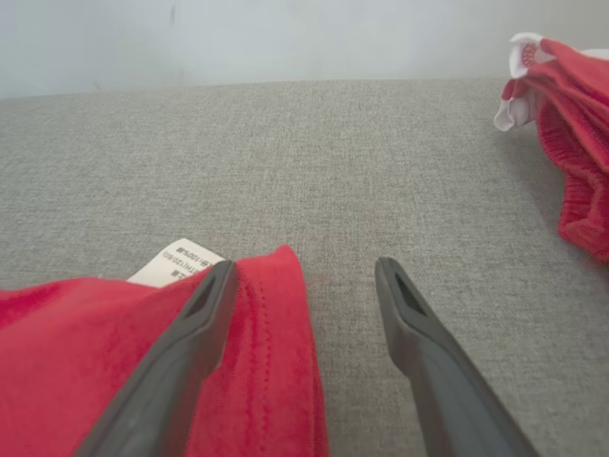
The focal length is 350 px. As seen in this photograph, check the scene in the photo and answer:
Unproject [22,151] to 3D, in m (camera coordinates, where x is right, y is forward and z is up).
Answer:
(-0.156, 0.200, 0.043)

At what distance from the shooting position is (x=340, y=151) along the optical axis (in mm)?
180

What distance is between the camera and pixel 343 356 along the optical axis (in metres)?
0.11

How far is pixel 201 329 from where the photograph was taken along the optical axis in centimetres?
8.1

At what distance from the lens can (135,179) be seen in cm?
17.4

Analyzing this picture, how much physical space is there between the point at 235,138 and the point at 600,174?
0.16 meters

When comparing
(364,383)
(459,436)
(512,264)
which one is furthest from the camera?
(512,264)

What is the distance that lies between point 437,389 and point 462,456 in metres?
0.01

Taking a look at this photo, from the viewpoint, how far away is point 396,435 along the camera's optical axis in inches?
3.61

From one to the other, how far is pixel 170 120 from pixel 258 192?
0.297 feet

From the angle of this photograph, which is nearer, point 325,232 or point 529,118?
point 325,232

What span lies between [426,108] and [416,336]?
166 millimetres

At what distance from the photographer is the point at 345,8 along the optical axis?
13.64 inches

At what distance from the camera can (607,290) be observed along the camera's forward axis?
0.12 meters

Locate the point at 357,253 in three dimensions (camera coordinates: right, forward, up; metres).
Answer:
(0.021, 0.135, -0.010)

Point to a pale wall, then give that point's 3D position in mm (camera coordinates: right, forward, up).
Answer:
(218, 20), at (-84, 364, 203)

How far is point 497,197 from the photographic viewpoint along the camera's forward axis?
0.492 feet

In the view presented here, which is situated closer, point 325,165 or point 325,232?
point 325,232
